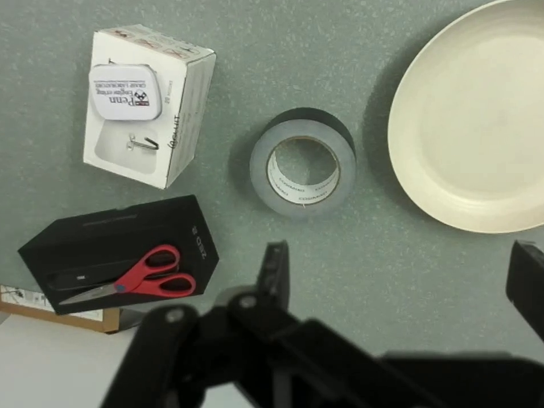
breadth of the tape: 4 in.
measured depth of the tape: 19 in.
